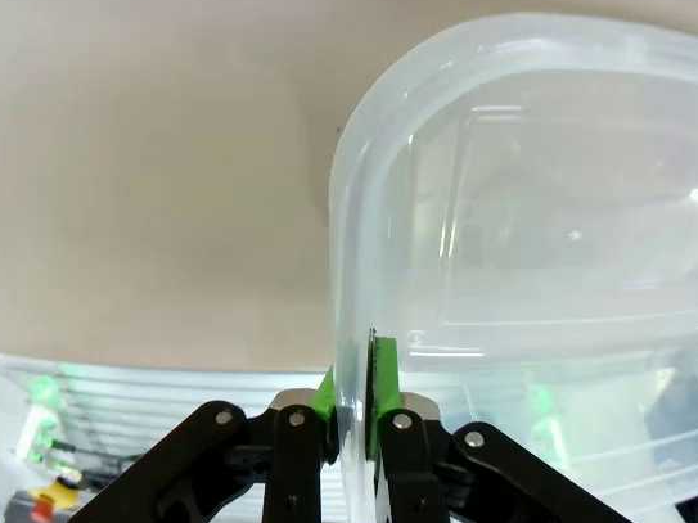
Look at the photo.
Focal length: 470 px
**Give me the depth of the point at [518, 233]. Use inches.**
Approximately 8.2 inches

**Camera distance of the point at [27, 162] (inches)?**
Approximately 7.8 inches

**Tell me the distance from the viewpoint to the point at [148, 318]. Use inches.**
Approximately 10.2 inches

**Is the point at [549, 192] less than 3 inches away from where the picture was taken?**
No

